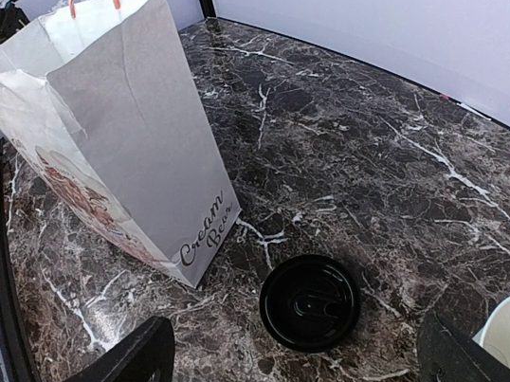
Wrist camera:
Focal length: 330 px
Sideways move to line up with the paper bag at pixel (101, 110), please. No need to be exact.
left by 12 cm
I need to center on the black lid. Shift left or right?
right
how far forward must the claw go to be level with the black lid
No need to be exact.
approx. 14 cm
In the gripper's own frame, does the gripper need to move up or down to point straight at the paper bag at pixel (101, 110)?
up
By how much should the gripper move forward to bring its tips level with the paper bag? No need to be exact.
approx. 11 cm
